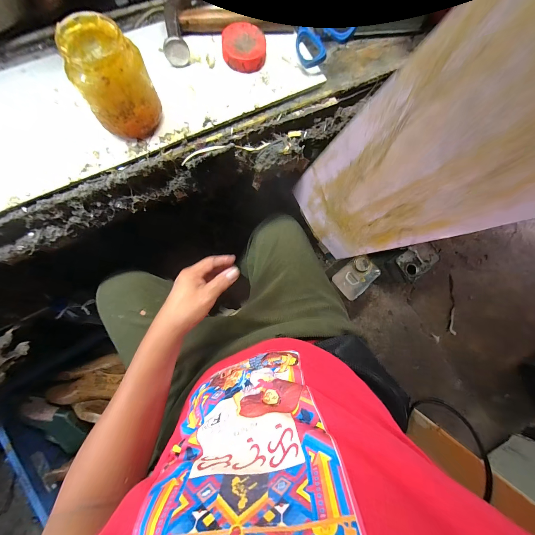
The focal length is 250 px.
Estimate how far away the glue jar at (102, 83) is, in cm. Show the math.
Endpoints: (68, 16), (152, 134)
True size: about 17.2 cm
Apparent size = sqrt((152 - 68)^2 + (134 - 16)^2) = 145 px
Distance = focal length * true size / apparent size = 250 * 17.2 / 145 = 29.7 cm
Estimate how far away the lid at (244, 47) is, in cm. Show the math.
Endpoints: (244, 21), (244, 73)
True size: about 7.8 cm
Apparent size = 73 - 21 = 52 px
Distance = focal length * true size / apparent size = 250 * 7.8 / 52 = 37.5 cm
